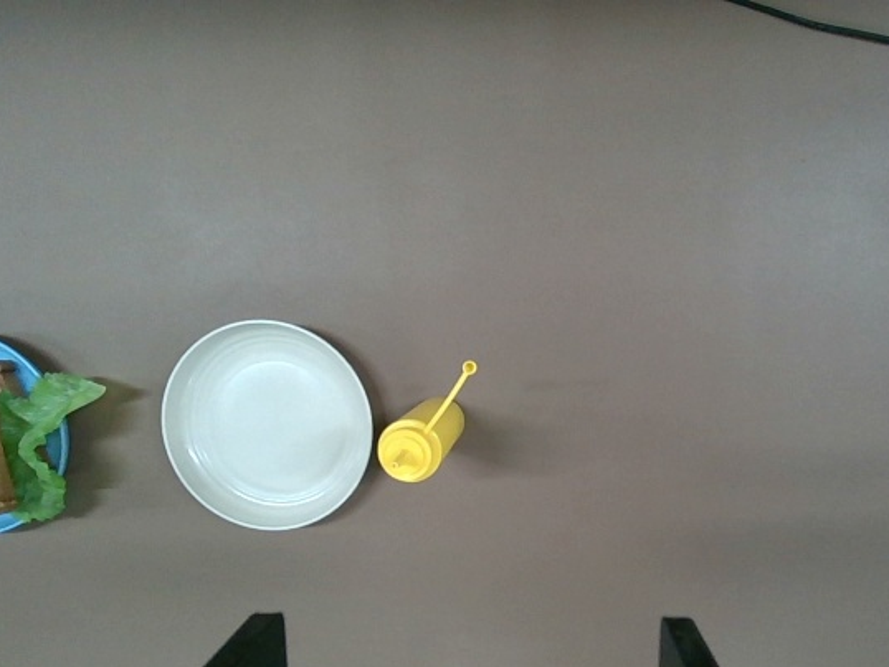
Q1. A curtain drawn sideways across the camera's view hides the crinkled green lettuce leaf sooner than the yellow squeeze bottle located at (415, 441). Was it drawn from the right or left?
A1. left

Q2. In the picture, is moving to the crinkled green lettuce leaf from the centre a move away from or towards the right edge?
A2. away from

